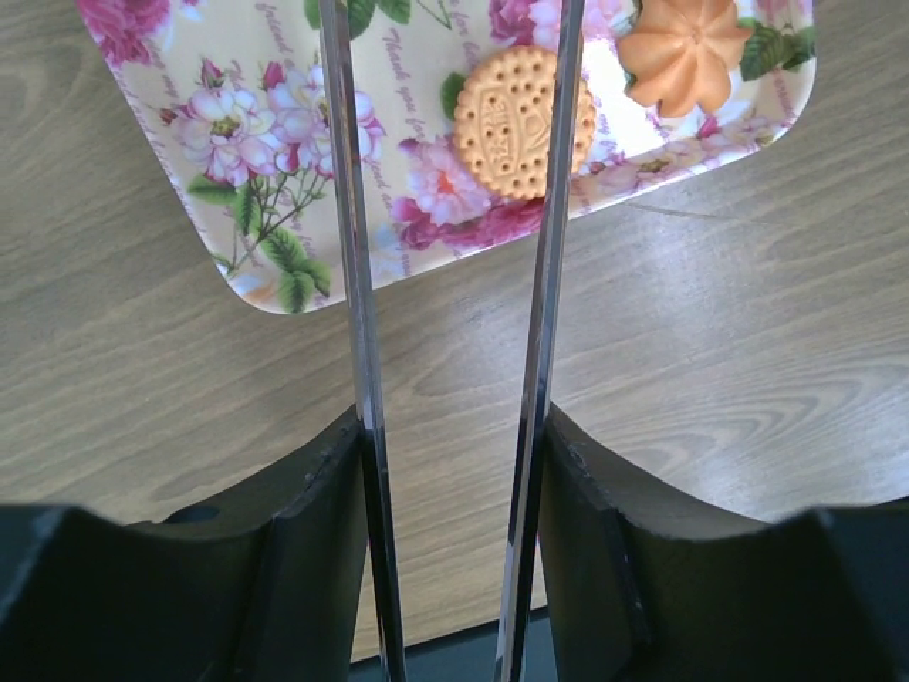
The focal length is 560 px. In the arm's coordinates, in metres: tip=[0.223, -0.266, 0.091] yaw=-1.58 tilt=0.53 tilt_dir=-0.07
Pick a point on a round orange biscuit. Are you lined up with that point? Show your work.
Round orange biscuit: at (521, 121)
Going straight down, the gripper lands at: (448, 319)
Gap right in the picture: about 0.026 m
Gap up in the picture: about 0.074 m
Picture right, in the arm's axes = (cos(yaw), sin(yaw)) = (cos(-1.58), sin(-1.58)) = (-0.009, -1.000)
Picture up, in the arm's axes = (-sin(yaw), cos(yaw)) = (1.000, -0.009)
Move = gap right * picture right + gap up * picture up = 0.026 * (-0.009, -1.000) + 0.074 * (1.000, -0.009) = (0.074, -0.027) m
Target = tip + move = (0.223, -0.266) + (0.074, -0.027) = (0.297, -0.293) m
Length of the move = sqrt(0.074^2 + (-0.027)^2) = 0.079 m
Lined up (within 0.02 m)? 0.079 >= 0.02, so no
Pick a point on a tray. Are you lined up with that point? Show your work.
Tray: at (254, 213)
Going straight down, the gripper lands at: (448, 319)
Gap right in the picture: about -0.070 m
Gap up in the picture: about 0.044 m
Picture right, in the arm's axes = (cos(yaw), sin(yaw)) = (cos(-1.58), sin(-1.58)) = (-0.009, -1.000)
Picture up, in the arm's axes = (-sin(yaw), cos(yaw)) = (1.000, -0.009)
Move = gap right * picture right + gap up * picture up = -0.070 * (-0.009, -1.000) + 0.044 * (1.000, -0.009) = (0.045, 0.070) m
Target = tip + move = (0.223, -0.266) + (0.045, 0.070) = (0.268, -0.196) m
Length of the move = sqrt(0.045^2 + 0.070^2) = 0.083 m
Lined up (within 0.02 m)? 0.083 >= 0.02, so no
